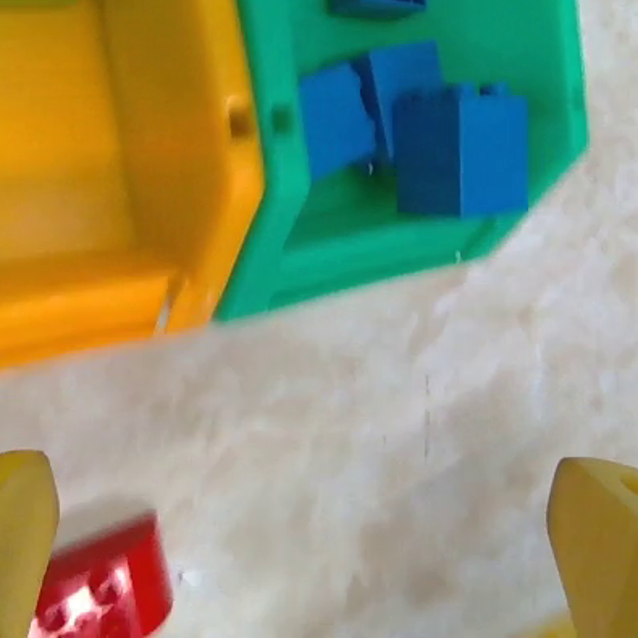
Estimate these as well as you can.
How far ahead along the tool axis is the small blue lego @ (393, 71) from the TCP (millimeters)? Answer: 157 millimeters
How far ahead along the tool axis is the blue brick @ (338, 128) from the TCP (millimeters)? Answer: 139 millimeters
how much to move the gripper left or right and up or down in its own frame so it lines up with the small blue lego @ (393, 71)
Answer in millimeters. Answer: right: 31 millimeters / up: 33 millimeters
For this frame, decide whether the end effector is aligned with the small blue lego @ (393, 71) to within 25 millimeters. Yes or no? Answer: no
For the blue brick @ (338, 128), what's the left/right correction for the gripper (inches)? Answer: right: 0.5 inches
